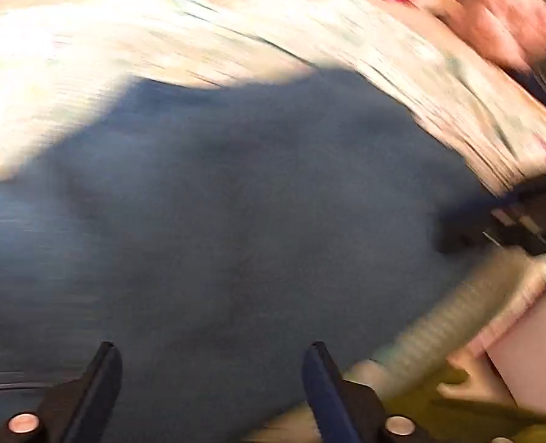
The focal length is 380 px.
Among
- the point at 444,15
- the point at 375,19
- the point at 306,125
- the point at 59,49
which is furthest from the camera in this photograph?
the point at 444,15

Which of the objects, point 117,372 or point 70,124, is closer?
point 117,372

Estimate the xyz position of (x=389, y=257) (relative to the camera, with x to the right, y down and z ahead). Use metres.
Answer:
(0.071, 0.020, 0.221)

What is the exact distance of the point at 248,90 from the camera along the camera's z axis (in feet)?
0.98

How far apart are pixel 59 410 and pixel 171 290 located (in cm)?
10.0

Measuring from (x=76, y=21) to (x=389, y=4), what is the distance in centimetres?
82.1

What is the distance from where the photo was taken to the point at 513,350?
1.891ft

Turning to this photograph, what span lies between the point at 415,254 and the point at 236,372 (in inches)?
5.47

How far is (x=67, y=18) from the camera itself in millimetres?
380

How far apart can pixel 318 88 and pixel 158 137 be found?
0.547 ft

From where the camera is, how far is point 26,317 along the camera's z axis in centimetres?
13.4

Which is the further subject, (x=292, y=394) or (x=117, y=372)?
(x=292, y=394)

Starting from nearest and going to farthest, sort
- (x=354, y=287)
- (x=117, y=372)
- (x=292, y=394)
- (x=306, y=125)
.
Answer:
1. (x=117, y=372)
2. (x=292, y=394)
3. (x=354, y=287)
4. (x=306, y=125)

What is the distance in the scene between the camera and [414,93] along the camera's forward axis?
40.5cm

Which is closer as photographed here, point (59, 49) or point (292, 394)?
point (292, 394)

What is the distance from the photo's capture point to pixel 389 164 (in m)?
0.28

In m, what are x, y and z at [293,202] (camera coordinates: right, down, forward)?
(0.012, -0.012, 0.226)

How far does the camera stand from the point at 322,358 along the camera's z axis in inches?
4.00

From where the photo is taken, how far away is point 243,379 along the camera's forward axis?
153 mm

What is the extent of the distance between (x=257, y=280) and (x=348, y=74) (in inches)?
10.65

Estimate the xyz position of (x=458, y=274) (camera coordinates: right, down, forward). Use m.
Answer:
(0.132, 0.033, 0.242)

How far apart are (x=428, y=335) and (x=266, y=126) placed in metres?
0.18

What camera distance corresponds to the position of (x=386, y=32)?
22.75 inches
